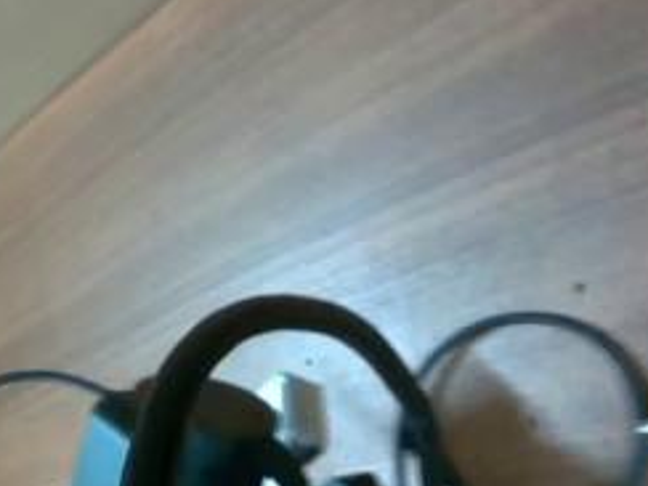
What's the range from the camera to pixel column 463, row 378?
About 47.2 cm
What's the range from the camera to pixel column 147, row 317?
About 64.8 cm
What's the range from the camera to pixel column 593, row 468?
About 42.5 cm
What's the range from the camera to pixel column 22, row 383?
About 75.5 cm
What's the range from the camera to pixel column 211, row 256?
About 60.7 cm
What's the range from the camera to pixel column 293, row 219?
About 56.1 cm
